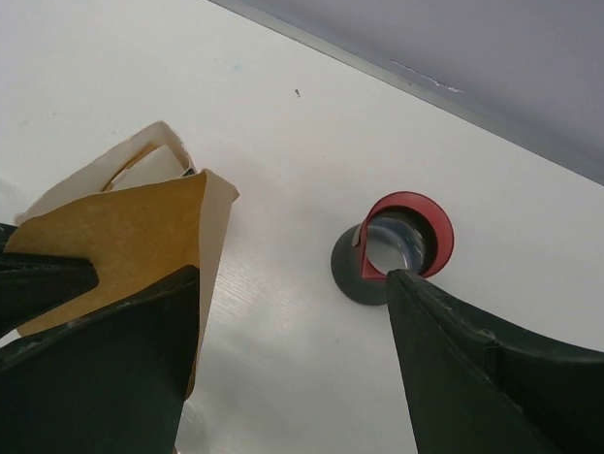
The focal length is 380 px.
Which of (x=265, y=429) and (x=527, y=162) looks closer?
(x=265, y=429)

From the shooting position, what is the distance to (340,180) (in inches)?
17.65

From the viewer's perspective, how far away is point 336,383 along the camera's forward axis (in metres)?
0.39

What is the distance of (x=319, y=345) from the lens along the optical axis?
0.39 metres

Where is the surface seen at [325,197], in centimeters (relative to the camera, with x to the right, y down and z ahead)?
(2.7, -3.4, 44.2)

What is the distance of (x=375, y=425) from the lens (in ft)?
1.23

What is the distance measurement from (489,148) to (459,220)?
0.355 ft

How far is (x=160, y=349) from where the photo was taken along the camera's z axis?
0.10 meters

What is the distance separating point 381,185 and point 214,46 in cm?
28.3

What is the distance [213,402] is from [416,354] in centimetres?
31.6

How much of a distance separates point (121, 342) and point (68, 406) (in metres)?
0.02

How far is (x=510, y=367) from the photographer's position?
2.50 inches

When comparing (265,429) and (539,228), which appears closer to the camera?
(265,429)

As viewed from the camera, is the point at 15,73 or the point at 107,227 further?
the point at 15,73

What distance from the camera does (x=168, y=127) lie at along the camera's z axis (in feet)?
1.02

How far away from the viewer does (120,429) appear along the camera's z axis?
80 millimetres

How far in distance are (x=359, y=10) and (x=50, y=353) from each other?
50.6cm

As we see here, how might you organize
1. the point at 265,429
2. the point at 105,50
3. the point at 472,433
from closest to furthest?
1. the point at 472,433
2. the point at 265,429
3. the point at 105,50

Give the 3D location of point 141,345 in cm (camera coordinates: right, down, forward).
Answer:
(-3.8, 2.8, 9.0)

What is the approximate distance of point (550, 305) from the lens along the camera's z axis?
421mm

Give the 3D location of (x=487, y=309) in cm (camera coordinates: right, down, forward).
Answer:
(20.3, 9.1, 41.5)

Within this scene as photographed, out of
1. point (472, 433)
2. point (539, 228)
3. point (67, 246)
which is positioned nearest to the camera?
point (472, 433)

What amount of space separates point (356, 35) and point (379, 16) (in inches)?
1.93
